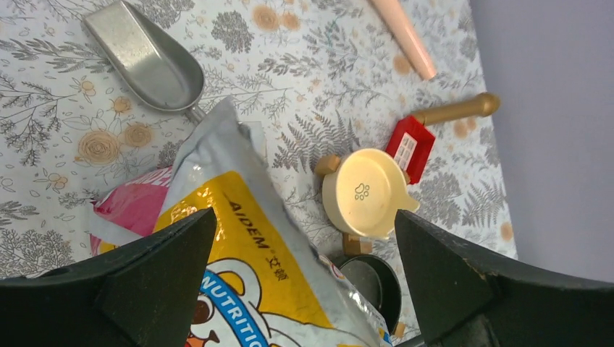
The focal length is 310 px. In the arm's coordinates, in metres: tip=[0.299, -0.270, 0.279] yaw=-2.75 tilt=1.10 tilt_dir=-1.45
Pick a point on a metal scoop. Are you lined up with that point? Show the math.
Metal scoop: pixel (158, 68)
Going straight down, the gripper lands at: (292, 216)
Offset right in the image ≈ -0.068 m
Offset up in the image ≈ 0.188 m
Image right, in the arm's axes = (cos(yaw), sin(yaw)) = (cos(-2.75), sin(-2.75)) = (-0.924, -0.382)
Image up, in the arm's axes = (-sin(yaw), cos(yaw)) = (0.382, -0.924)
Move = offset right × image right + offset up × image up = -0.068 × (-0.924, -0.382) + 0.188 × (0.382, -0.924) = (0.135, -0.148) m
New position = tip + move = (0.299, -0.270) + (0.135, -0.148) = (0.434, -0.418) m
Length of the move = √(0.135² + (-0.148)²) = 0.200 m
Lined up (within 0.02 m)? 0.200 ≥ 0.02, so no
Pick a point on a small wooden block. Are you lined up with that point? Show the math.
Small wooden block: pixel (326, 165)
Going straight down, the gripper lands at: (292, 216)
Offset right in the image ≈ 0.147 m
Offset up in the image ≈ 0.078 m
Image right, in the arm's axes = (cos(yaw), sin(yaw)) = (cos(-2.75), sin(-2.75)) = (-0.924, -0.382)
Image up, in the arm's axes = (-sin(yaw), cos(yaw)) = (0.382, -0.924)
Move = offset right × image right + offset up × image up = 0.147 × (-0.924, -0.382) + 0.078 × (0.382, -0.924) = (-0.106, -0.128) m
New position = tip + move = (0.299, -0.270) + (-0.106, -0.128) = (0.193, -0.398) m
Length of the move = √((-0.106)² + (-0.128)²) = 0.166 m
Lined up (within 0.02 m)? 0.166 ≥ 0.02, so no
